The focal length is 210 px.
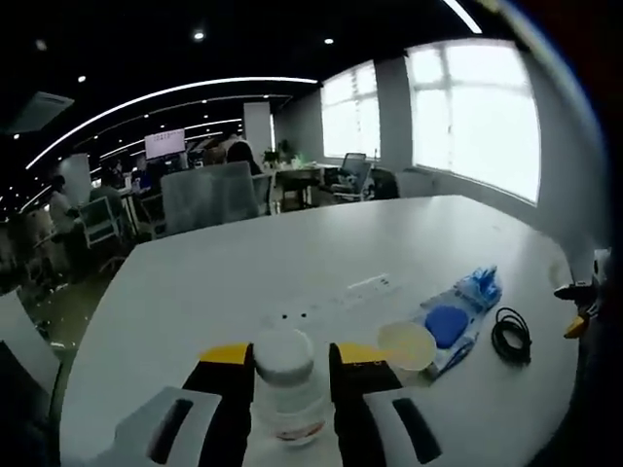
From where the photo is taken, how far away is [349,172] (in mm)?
2574

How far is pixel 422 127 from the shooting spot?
1.988 metres

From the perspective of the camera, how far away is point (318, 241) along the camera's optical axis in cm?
59.2

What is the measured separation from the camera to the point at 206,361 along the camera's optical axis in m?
0.082

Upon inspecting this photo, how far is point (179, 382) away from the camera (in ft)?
0.745

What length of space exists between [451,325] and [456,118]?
2489mm

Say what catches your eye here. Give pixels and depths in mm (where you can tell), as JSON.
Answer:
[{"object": "blue disc", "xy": [450, 325], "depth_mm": 257}, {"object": "paper cup", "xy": [406, 343], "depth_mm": 194}, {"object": "small clear bottle", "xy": [286, 384]}, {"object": "black cable", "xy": [511, 336]}, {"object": "white table", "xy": [224, 282], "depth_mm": 459}, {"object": "blue packet", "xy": [480, 287]}]

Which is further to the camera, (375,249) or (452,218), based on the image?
(452,218)

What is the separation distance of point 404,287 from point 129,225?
8.772ft

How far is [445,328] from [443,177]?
2.327 meters

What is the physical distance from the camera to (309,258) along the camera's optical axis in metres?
0.521

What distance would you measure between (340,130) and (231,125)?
3.380 meters

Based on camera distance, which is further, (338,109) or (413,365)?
(338,109)

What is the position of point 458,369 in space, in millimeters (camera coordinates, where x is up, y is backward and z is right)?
(-178, -200, 229)

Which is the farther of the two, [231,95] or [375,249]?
[231,95]

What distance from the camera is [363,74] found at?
244.9 centimetres

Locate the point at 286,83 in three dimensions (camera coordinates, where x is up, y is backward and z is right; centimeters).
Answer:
(394.2, -380.2, -36.6)

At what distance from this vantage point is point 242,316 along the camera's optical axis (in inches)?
14.12
